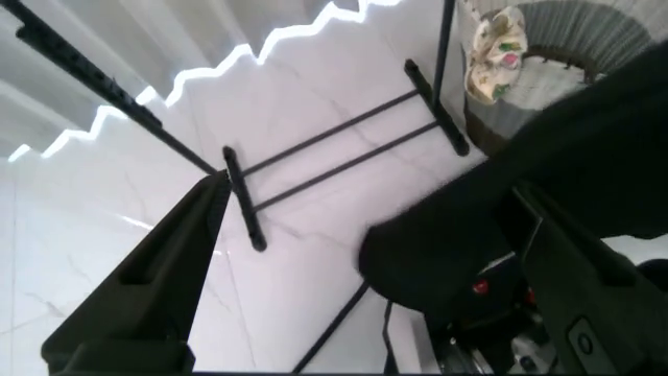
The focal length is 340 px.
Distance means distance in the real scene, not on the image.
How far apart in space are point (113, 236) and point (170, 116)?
485 mm

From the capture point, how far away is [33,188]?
50.39 inches

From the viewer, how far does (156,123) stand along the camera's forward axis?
0.72 meters

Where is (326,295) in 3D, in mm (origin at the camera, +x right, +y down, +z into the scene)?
(-16, 300, 976)

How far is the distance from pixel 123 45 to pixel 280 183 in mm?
714

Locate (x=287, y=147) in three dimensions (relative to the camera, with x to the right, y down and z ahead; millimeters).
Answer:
(-152, -148, 1172)

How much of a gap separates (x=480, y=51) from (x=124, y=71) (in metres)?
1.21

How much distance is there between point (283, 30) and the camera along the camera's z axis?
1336 mm

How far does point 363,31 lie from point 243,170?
0.69 m

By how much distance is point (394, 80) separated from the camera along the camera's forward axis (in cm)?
120.0

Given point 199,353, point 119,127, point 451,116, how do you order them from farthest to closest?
point 119,127, point 451,116, point 199,353

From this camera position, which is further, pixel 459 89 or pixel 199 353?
pixel 459 89

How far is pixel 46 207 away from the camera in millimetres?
1240

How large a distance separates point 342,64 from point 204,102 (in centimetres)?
55.0

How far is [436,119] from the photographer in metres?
1.11

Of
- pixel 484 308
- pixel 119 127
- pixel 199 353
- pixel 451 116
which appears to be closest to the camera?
pixel 484 308

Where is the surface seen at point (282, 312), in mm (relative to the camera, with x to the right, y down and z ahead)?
(-142, 352, 977)

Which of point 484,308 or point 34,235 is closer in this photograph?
point 484,308

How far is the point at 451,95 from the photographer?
1139 mm

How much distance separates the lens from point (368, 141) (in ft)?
3.72

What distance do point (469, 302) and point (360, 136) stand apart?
63.9cm

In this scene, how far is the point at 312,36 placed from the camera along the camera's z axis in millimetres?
1323
